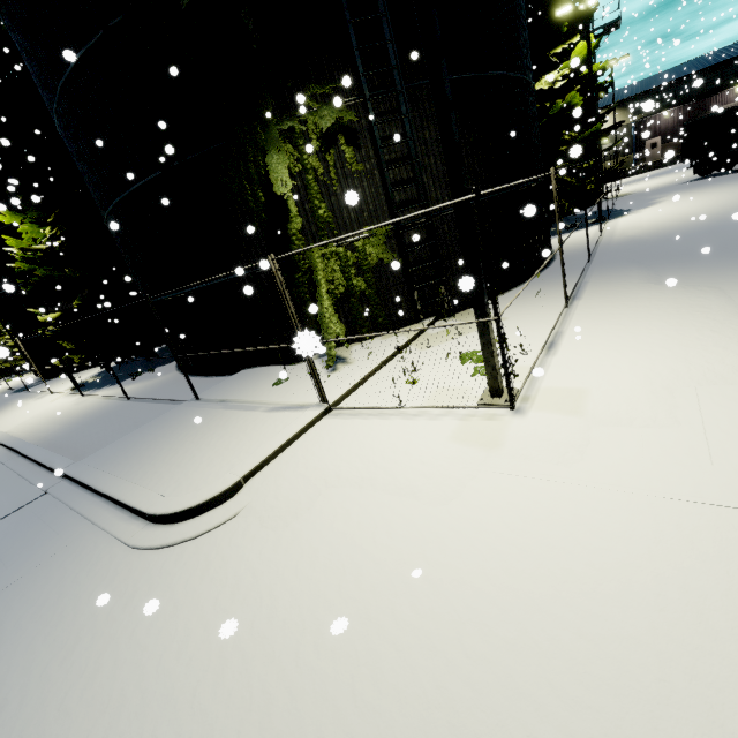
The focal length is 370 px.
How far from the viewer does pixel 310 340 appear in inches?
96.7

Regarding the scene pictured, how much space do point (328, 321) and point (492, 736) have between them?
7952 mm

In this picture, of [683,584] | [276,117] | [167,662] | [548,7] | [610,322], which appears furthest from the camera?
[548,7]

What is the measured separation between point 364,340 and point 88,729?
29.4 feet

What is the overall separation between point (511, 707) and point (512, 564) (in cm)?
111

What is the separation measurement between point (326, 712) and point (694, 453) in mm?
4338

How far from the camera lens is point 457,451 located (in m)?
5.04

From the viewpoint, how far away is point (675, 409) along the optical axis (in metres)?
4.68

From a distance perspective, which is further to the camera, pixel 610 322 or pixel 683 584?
pixel 610 322

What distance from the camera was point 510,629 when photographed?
9.53 ft

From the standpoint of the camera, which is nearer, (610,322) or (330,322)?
(610,322)

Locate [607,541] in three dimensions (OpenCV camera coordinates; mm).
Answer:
(2155, 1560, 3340)

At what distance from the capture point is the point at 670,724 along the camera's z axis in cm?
218

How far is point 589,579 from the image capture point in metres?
3.09

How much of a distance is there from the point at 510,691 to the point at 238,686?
2.19 m

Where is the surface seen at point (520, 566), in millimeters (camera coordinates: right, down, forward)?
(1381, 1801, 3361)

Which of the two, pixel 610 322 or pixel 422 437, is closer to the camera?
pixel 422 437

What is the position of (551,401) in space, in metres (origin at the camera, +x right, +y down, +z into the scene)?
(2.70, 0.49, 5.46)

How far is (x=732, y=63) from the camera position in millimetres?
38812

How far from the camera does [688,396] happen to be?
4863 mm

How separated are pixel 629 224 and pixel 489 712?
20.4m

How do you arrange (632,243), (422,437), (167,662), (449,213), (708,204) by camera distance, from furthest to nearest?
1. (708,204)
2. (632,243)
3. (449,213)
4. (422,437)
5. (167,662)

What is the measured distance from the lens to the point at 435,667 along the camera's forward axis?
2.81m
